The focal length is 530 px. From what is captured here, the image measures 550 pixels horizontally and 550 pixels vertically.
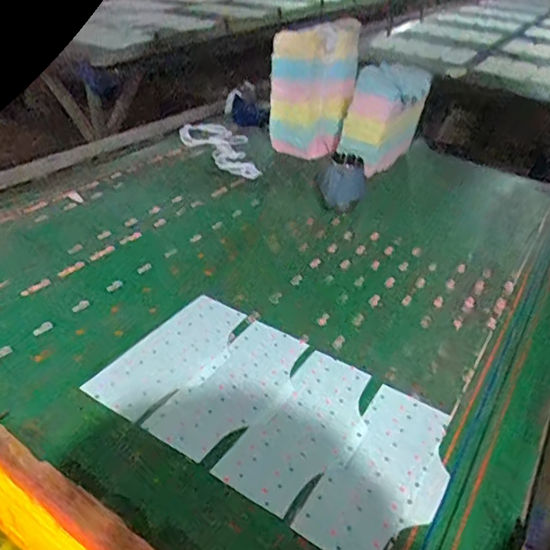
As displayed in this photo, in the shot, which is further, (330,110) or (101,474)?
(330,110)

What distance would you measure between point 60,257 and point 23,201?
0.834ft

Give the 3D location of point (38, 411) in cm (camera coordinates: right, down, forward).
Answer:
(-32.5, 18.7, 72.2)

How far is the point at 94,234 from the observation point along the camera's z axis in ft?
3.740

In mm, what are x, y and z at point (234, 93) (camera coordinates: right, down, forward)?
(-147, -664, 1921)

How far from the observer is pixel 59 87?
7.435 feet

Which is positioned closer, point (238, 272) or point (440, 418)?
point (440, 418)

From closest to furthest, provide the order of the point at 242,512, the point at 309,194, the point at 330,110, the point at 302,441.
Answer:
the point at 242,512
the point at 302,441
the point at 309,194
the point at 330,110

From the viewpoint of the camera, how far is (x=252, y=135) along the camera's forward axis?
1.829m

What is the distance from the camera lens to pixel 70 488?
575 mm

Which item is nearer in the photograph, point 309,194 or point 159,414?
point 159,414

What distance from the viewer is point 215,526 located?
60.7cm

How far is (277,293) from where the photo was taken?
0.985 metres

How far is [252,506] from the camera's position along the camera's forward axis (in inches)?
24.79

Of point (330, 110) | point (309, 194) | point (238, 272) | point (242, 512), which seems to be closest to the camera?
point (242, 512)

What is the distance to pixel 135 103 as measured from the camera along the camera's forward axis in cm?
241.3

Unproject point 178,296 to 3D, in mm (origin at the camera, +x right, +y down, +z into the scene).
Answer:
(-178, 39, 972)

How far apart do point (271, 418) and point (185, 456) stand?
13.1cm

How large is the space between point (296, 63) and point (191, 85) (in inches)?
43.24

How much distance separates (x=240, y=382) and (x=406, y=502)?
0.286 meters

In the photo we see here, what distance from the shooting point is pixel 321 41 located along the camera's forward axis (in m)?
1.414

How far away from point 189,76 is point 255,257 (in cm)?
166.3

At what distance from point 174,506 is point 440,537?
1.047ft
